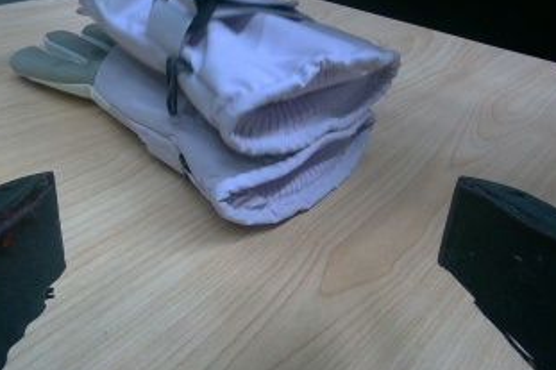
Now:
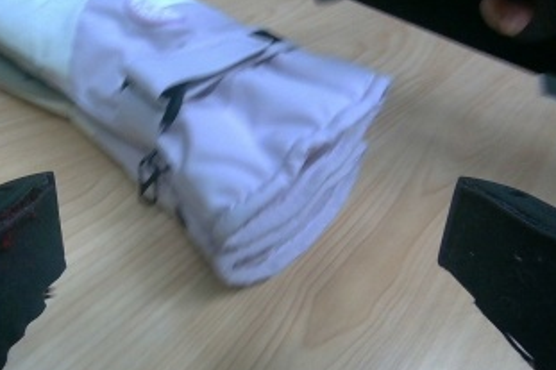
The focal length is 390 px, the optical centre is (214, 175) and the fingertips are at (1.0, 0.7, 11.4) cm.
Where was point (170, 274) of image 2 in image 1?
[183, 226]
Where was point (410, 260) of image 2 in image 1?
[435, 223]
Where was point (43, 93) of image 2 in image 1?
[71, 75]
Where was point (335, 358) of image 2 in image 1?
[352, 306]
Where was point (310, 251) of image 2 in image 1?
[322, 208]
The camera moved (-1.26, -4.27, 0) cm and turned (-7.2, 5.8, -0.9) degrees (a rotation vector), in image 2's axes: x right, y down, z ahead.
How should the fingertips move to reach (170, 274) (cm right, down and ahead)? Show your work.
In image 1: (183, 226)
Lens distortion: small
Corrected for the turn = (183, 226) rotated by (7.2, -5.8, 0.9) degrees = (143, 176)
Parallax in y = 176 - 274 = -98 px
Pixels from centre = 176 - 175 = 1 px
Depth = (focal length × move down - pixels from centre × move ahead) / parallax = (390 × (-4.27) - 1 × 0) / (-98) = (-1665.3 - 0) / (-98) = -1665.3 / (-98) = 17.0 cm
Right of the camera = (x - centre x) × depth / focal length = (170 - 214) × 17.0 / 390 = -1.9 cm
Down from the camera = (y - centre y) × depth / focal length = (274 - 175) × 17.0 / 390 = 4.3 cm
Offset = (right, down, depth) - fingertips = (-1.9, 4.3, 17.0) - (1.0, 0.7, 11.4) = (-2.9, 3.6, 5.6) cm
Would the fingertips close on that exact spot? no
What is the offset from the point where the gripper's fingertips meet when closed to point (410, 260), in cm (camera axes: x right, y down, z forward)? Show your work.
In image 1: (435, 223)
Lens distortion: small
Corrected for the turn = (435, 223) rotated by (7.2, -5.8, 0.9) degrees = (384, 176)
Parallax in y = 176 - 260 = -84 px
Pixels from centre = 176 - 175 = 1 px
Depth = (focal length × move down - pixels from centre × move ahead) / parallax = (390 × (-4.27) - 1 × 0) / (-84) = (-1665.3 - 0) / (-84) = -1665.3 / (-84) = 19.8 cm
Right of the camera = (x - centre x) × depth / focal length = (410 - 214) × 19.8 / 390 = 10.0 cm
Down from the camera = (y - centre y) × depth / focal length = (260 - 175) × 19.8 / 390 = 4.3 cm
Offset = (right, down, depth) - fingertips = (10.0, 4.3, 19.8) - (1.0, 0.7, 11.4) = (9.0, 3.6, 8.4) cm
Would the fingertips close on that exact spot? no
